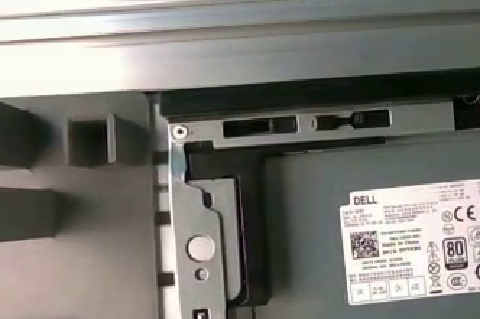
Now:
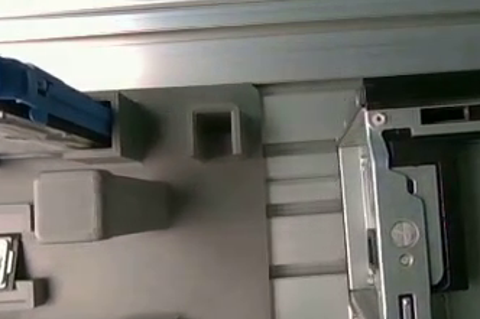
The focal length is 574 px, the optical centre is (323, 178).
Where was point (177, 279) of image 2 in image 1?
[64, 286]
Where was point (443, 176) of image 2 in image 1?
[242, 190]
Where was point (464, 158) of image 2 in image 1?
[275, 170]
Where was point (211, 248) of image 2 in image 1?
[99, 256]
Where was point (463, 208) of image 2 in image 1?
[273, 221]
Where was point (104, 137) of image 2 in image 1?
out of view
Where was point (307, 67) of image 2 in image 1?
[198, 73]
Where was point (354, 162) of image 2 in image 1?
hidden
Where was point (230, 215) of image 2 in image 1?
[118, 223]
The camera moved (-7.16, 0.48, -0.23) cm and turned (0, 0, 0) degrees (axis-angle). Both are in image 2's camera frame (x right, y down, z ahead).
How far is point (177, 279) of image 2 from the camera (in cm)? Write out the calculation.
In image 1: (64, 286)
Lens distortion: small
With the camera's turn undone = (64, 286) rotated by (0, 0, 0) degrees = (64, 286)
Shift in x = 64 - 177 = -113 px
Pixels from centre = 64 - 323 = -259 px
Depth = (focal length * move right - pixels from centre * move ahead) / shift = (574 * (-7.16) - (-259) * (-0.23)) / (-113) = (-4109.84 - 59.57) / (-113) = -4169.41 / (-113) = 36.9 cm
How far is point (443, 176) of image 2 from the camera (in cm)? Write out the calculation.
In image 1: (242, 190)
Lens distortion: small
With the camera's turn undone = (242, 190) rotated by (0, 0, 0) degrees = (242, 190)
Shift in x = 242 - 443 = -201 px
Pixels from centre = 242 - 323 = -81 px
Depth = (focal length * move right - pixels from centre * move ahead) / shift = (574 * (-7.16) - (-81) * (-0.23)) / (-201) = (-4109.84 - 18.63) / (-201) = -4128.47 / (-201) = 20.5 cm
